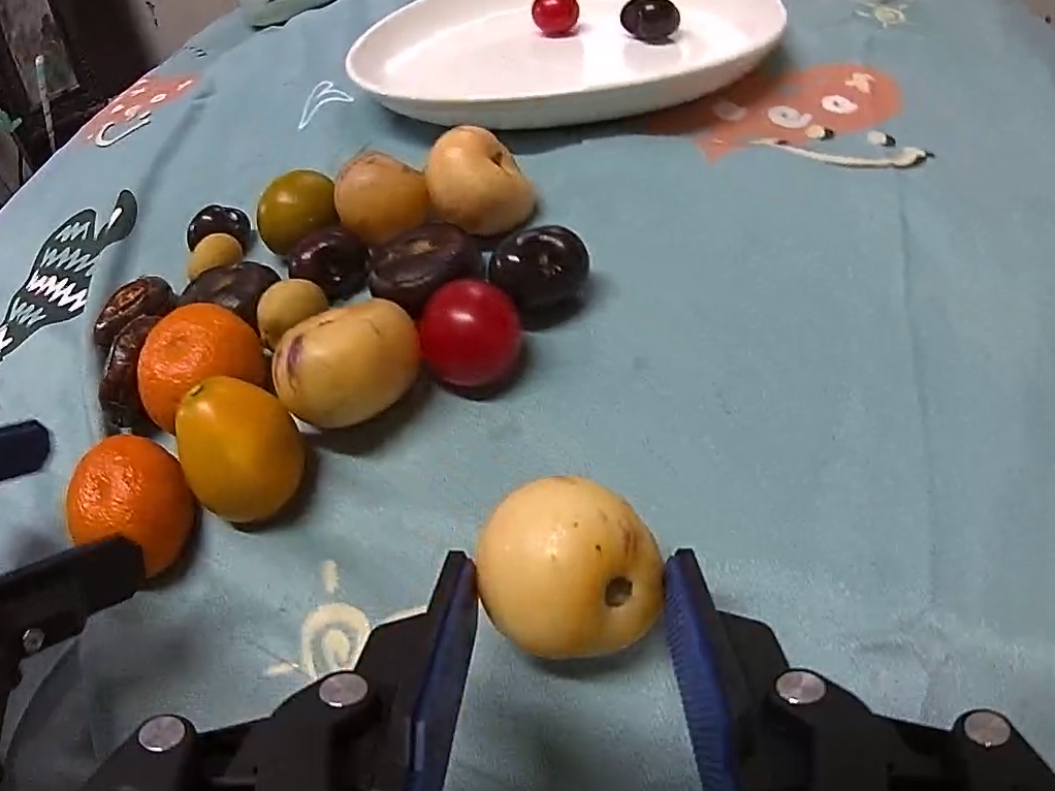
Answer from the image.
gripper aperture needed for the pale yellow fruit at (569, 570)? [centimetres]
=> 3.4
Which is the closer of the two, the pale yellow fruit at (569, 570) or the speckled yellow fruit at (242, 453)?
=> pale yellow fruit
